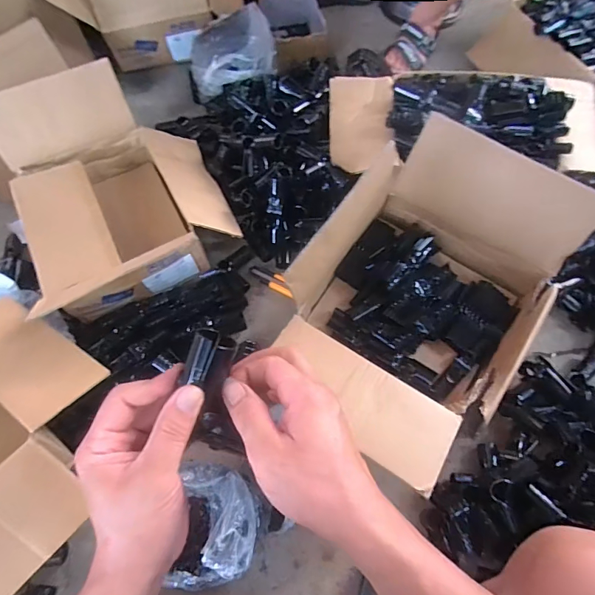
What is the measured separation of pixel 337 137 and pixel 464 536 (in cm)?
77.8

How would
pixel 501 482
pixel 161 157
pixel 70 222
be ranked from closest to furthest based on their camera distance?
pixel 501 482 → pixel 70 222 → pixel 161 157

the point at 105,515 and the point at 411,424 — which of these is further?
the point at 411,424

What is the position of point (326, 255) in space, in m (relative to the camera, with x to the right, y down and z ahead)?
(0.045, -0.065, 0.666)

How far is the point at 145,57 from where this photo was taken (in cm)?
116.0

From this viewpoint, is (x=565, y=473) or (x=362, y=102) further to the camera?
(x=362, y=102)

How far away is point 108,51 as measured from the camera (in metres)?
1.139

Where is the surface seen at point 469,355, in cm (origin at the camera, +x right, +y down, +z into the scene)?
(29.8, 10.1, 74.1)

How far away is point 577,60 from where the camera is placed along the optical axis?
1.026 meters

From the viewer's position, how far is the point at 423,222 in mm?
789

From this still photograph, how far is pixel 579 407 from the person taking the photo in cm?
74.4

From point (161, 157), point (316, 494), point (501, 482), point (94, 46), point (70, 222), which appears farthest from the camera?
point (94, 46)

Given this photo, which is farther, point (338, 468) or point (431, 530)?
point (431, 530)

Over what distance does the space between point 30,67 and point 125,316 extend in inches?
24.82

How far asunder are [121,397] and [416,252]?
0.611m

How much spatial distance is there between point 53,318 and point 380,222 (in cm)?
63.7

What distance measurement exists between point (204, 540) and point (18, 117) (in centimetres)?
83.6

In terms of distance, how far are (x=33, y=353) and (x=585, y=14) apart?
4.731 feet

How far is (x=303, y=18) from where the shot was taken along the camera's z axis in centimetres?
128.4

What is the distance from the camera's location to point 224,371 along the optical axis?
0.308 m

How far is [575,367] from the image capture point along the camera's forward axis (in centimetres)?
78.8

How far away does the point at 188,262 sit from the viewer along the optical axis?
0.798m

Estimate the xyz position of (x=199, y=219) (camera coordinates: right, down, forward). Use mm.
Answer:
(-183, -144, 785)
